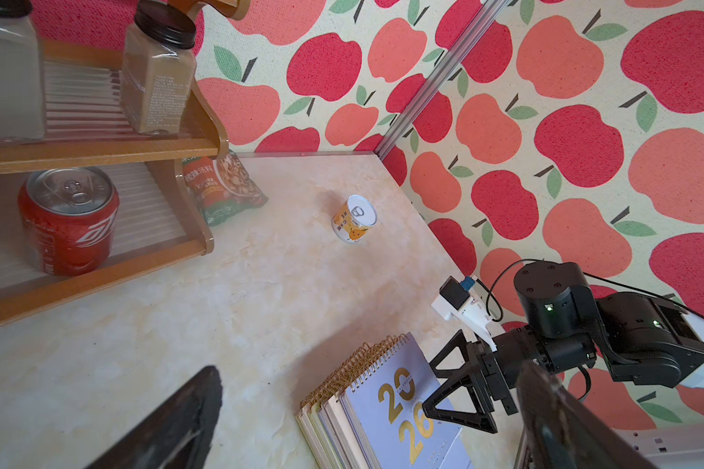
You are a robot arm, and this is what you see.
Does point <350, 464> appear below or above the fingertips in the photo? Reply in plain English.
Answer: Point <350, 464> appears below the fingertips in the photo.
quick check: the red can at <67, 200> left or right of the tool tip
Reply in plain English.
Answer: Left, I think.
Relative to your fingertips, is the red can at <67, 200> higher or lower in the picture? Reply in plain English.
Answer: The red can at <67, 200> is higher in the picture.
